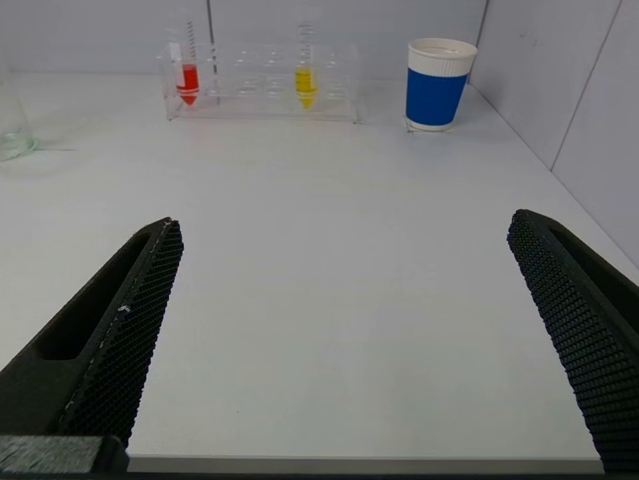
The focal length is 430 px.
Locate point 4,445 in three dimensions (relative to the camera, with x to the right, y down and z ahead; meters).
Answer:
(-0.044, 0.029, 0.059)

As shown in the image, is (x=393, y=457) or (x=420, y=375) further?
(x=420, y=375)

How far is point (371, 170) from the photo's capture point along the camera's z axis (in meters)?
0.449

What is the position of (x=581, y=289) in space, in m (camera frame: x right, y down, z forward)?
(0.056, 0.010, 0.093)

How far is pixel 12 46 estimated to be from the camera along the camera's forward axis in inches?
25.45

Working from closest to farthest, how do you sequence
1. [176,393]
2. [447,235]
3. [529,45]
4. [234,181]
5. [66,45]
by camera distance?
[176,393], [447,235], [234,181], [529,45], [66,45]

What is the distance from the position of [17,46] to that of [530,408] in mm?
803

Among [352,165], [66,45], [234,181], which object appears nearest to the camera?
[234,181]

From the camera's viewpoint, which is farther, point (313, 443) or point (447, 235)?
point (447, 235)

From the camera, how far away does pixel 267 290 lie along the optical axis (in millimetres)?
306

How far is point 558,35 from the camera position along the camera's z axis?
45.5cm

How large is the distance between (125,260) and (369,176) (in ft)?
1.166

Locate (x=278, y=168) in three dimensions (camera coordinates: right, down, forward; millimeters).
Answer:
(-42, -74, 448)

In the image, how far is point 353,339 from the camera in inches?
10.76

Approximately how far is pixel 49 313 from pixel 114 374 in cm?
24.3

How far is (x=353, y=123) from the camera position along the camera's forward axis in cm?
54.5

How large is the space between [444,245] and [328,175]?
14.3cm

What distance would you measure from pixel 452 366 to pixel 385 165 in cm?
25.4

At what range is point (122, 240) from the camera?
0.344m

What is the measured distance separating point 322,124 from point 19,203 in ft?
1.092

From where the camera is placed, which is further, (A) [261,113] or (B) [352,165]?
(A) [261,113]

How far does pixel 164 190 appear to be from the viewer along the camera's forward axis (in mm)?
405

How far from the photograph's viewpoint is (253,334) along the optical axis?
273 mm
